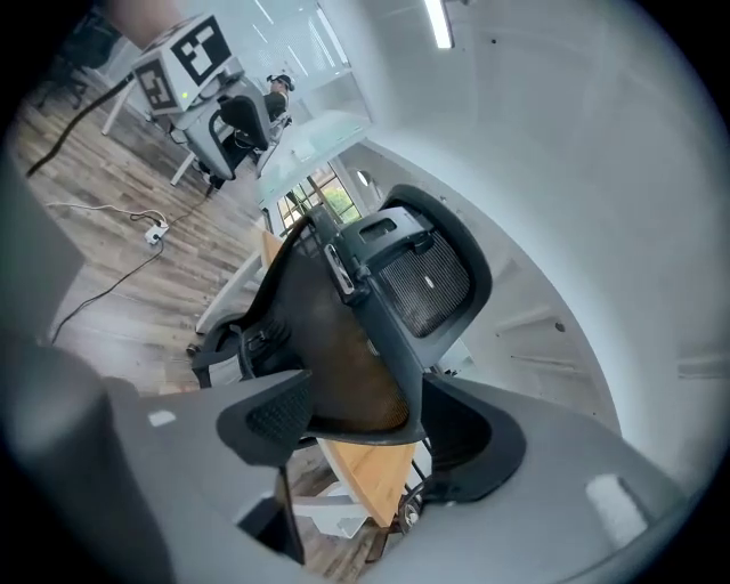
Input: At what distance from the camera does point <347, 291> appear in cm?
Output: 22.1cm
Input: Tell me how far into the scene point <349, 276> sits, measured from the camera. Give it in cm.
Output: 22.1cm
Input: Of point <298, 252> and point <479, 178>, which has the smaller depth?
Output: point <298, 252>
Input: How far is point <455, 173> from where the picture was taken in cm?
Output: 154.2cm
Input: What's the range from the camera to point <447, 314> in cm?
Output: 24.9cm
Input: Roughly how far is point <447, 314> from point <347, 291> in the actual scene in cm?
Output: 15.6cm
